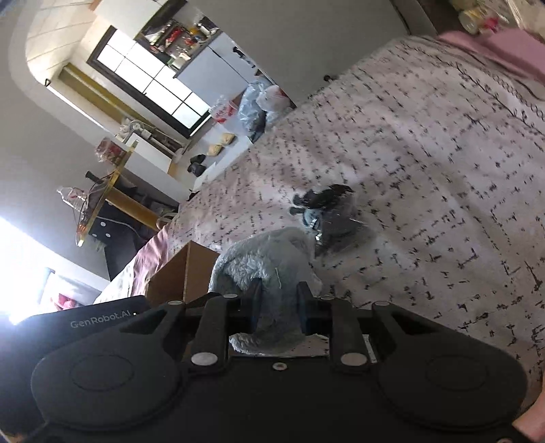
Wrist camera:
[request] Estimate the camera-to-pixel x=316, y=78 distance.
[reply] 131.4 centimetres
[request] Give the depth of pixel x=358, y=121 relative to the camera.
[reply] 40.3 centimetres
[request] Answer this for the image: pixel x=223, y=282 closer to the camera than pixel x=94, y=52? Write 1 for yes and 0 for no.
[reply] 1
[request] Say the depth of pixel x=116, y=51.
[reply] 205.3 centimetres
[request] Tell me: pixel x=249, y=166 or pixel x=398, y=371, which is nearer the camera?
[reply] pixel x=398, y=371
